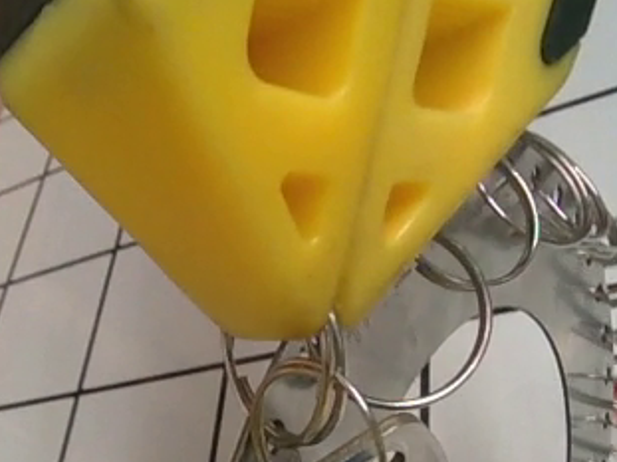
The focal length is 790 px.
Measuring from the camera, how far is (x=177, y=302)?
1.379 feet

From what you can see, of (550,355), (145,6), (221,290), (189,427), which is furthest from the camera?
(189,427)

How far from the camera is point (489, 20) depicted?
0.079 metres

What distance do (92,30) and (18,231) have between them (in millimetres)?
529

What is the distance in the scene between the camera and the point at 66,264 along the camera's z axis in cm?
49.6

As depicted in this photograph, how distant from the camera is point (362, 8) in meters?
0.067

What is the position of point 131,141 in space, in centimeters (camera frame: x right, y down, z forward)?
(-1.6, -0.8, 6.9)

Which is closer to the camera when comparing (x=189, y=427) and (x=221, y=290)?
(x=221, y=290)

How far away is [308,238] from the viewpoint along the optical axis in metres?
0.071

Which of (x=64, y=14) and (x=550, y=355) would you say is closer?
(x=64, y=14)

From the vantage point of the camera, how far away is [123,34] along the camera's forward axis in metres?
0.059

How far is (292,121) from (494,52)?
0.080 feet

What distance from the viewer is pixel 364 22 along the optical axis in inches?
2.67

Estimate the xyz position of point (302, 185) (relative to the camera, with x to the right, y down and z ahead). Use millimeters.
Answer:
(-1, -4, 71)

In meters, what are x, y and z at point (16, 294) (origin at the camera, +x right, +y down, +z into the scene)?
(-0.195, 0.042, 0.506)

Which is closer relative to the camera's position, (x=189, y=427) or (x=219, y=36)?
(x=219, y=36)

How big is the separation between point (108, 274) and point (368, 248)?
0.412 meters

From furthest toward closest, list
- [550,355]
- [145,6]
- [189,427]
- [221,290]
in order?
1. [189,427]
2. [550,355]
3. [221,290]
4. [145,6]

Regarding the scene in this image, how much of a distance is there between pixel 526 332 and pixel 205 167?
26.3 centimetres

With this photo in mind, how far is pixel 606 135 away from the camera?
0.347 m

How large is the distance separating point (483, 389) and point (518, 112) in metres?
0.235

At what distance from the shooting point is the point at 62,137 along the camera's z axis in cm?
7.6
